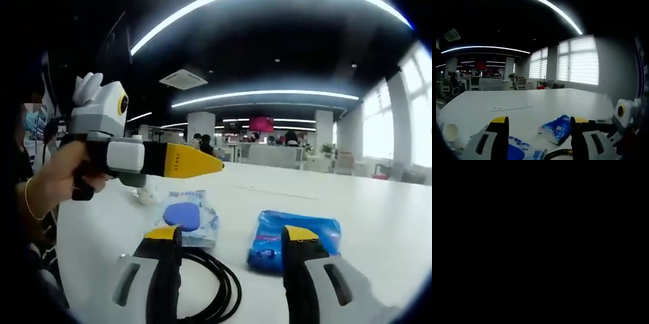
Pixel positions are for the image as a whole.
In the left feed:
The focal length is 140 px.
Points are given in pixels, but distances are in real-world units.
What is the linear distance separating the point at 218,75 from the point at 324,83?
2792mm

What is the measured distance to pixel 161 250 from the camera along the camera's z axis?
0.229ft

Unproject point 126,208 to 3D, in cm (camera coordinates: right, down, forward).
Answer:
(-25.5, 10.8, 27.4)

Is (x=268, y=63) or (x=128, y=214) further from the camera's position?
(x=268, y=63)

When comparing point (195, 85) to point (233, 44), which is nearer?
point (233, 44)

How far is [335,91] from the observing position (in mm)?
2818

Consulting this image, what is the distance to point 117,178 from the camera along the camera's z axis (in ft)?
1.665

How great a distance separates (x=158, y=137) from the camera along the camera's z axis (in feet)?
15.852

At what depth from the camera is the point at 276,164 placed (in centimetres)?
130.4

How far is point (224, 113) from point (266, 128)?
7.305ft

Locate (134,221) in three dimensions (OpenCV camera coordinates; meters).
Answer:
(-0.199, 0.117, 0.232)

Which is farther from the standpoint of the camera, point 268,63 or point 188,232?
point 268,63

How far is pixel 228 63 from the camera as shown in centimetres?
257.1

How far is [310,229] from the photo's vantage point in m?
0.165

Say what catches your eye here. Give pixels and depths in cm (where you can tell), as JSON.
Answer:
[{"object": "pouch", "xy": [208, 226], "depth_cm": 23.5}, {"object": "cable", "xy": [216, 287]}, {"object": "tissue pack", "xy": [269, 235], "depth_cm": 17.4}]

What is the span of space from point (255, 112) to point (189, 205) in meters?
5.102

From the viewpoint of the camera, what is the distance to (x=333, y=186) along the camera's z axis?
0.531 metres

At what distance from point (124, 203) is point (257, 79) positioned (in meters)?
3.888
